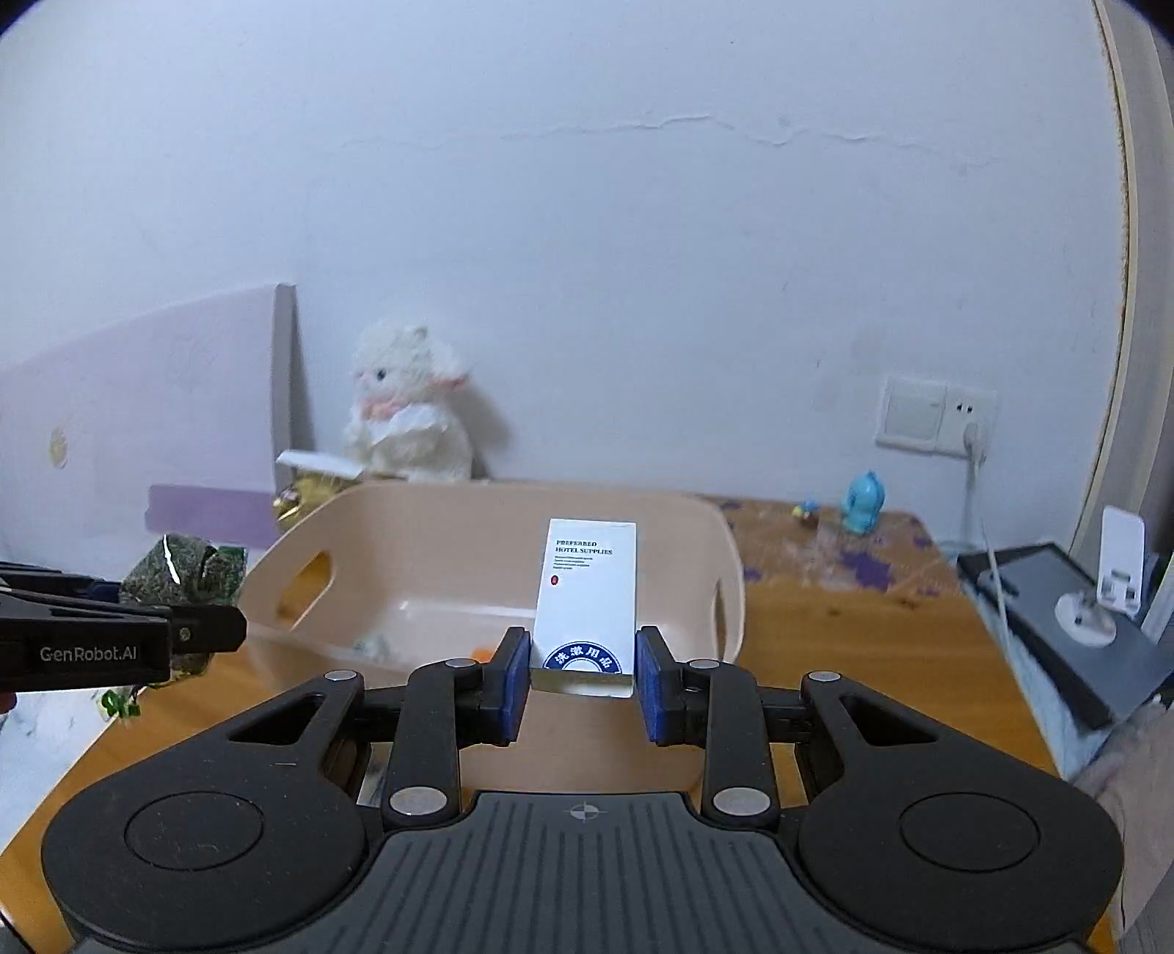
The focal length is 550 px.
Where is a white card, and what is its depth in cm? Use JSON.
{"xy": [585, 624], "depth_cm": 14.7}
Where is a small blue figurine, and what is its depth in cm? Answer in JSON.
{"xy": [862, 505], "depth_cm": 57.4}
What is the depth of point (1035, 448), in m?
0.57
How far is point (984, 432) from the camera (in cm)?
57.2
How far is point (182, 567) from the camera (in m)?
0.17
